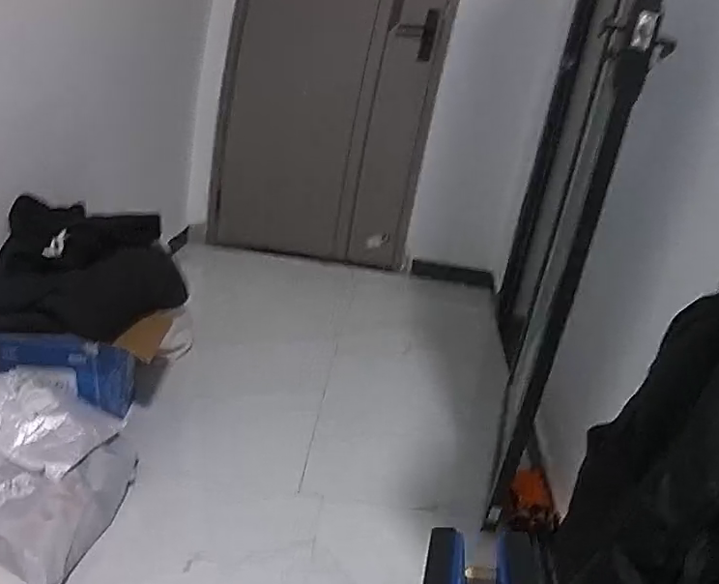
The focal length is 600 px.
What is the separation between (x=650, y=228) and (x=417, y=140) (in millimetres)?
1525

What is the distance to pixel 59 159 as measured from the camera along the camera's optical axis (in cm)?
139.0

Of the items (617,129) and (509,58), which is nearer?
(617,129)

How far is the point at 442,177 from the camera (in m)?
2.388

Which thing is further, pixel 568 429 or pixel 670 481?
pixel 568 429

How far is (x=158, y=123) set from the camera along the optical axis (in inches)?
78.36

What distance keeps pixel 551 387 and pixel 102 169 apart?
140.4 centimetres

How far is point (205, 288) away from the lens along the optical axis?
213.8 cm

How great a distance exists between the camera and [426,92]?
2267mm

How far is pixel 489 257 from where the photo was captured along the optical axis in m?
2.487

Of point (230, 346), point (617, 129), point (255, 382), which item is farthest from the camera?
point (230, 346)

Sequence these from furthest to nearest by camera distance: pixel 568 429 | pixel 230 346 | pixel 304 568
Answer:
pixel 230 346
pixel 568 429
pixel 304 568

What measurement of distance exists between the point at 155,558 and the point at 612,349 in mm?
931

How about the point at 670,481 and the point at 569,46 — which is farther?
the point at 569,46

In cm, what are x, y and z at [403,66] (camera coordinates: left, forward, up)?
(-13.9, 224.0, 89.4)

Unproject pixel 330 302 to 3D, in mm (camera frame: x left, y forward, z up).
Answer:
(103, 2172, -35)

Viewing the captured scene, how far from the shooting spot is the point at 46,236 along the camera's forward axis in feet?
3.794

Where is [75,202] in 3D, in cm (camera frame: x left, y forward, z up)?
(79.8, 153.3, 27.7)

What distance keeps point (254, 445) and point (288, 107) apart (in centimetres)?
149.3

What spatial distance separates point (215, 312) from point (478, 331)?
0.919 meters

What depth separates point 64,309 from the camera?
1041 millimetres

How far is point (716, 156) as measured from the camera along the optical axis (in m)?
0.740

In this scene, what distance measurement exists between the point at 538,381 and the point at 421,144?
5.044 feet
